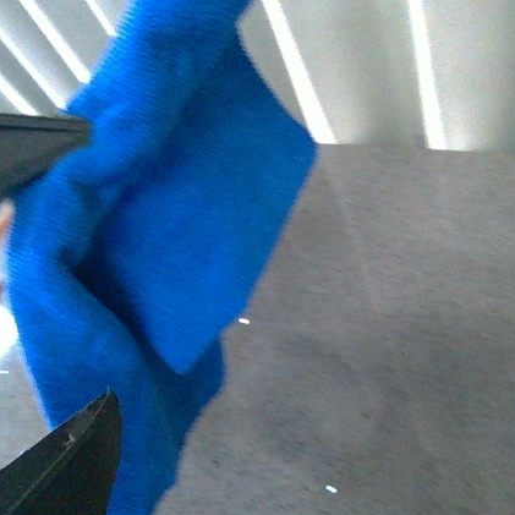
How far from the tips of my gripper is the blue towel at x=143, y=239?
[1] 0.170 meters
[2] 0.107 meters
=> 1
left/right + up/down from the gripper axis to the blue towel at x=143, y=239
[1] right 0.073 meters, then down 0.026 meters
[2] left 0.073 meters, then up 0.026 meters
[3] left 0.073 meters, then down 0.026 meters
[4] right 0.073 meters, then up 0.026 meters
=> 3
